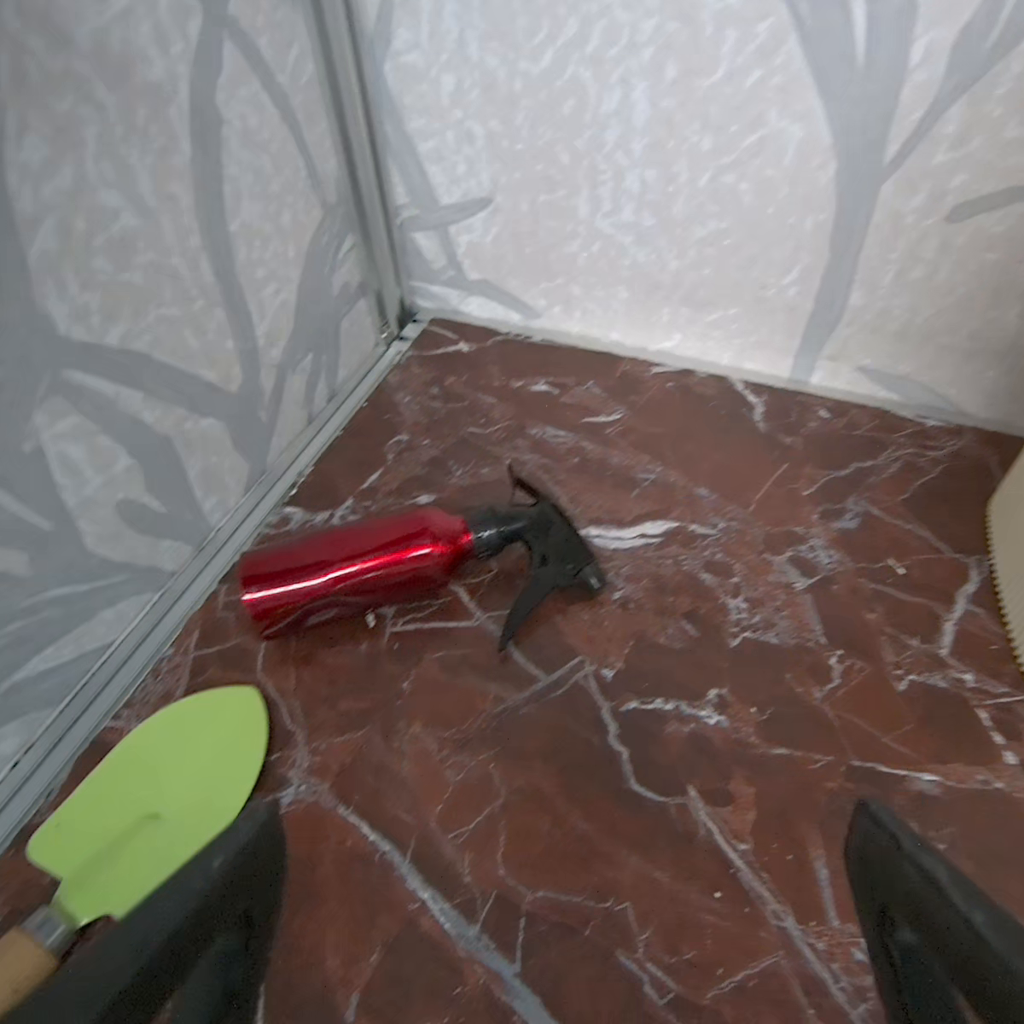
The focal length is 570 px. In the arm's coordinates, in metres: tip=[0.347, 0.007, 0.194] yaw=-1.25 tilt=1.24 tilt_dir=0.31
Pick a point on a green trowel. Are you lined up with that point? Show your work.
Green trowel: at (164, 799)
Spot straight below the gripper: (537, 998)
Gap right in the image ≈ -0.172 m
Gap up in the image ≈ 0.067 m
Image right, in the arm's axes = (cos(yaw), sin(yaw)) = (cos(-1.25), sin(-1.25)) = (0.315, -0.949)
Image up, in the arm's axes = (-sin(yaw), cos(yaw)) = (0.949, 0.315)
Move = gap right * image right + gap up * image up = -0.172 * (0.315, -0.949) + 0.067 * (0.949, 0.315) = (0.009, 0.184) m
Target = tip + move = (0.347, 0.007) + (0.009, 0.184) = (0.356, 0.191) m
Length of the move = sqrt(0.009^2 + 0.184^2) = 0.184 m
Lined up (within 0.02 m)? 0.184 >= 0.02, so no
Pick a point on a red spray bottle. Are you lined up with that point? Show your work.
Red spray bottle: at (358, 568)
Spot straight below the gripper: (537, 998)
Gap right in the image ≈ -0.099 m
Gap up in the image ≈ 0.164 m
Image right, in the arm's axes = (cos(yaw), sin(yaw)) = (cos(-1.25), sin(-1.25)) = (0.315, -0.949)
Image up, in the arm's axes = (-sin(yaw), cos(yaw)) = (0.949, 0.315)
Move = gap right * image right + gap up * image up = -0.099 * (0.315, -0.949) + 0.164 * (0.949, 0.315) = (0.124, 0.146) m
Target = tip + move = (0.347, 0.007) + (0.124, 0.146) = (0.471, 0.153) m
Length of the move = sqrt(0.124^2 + 0.146^2) = 0.192 m
Lined up (within 0.02 m)? 0.192 >= 0.02, so no
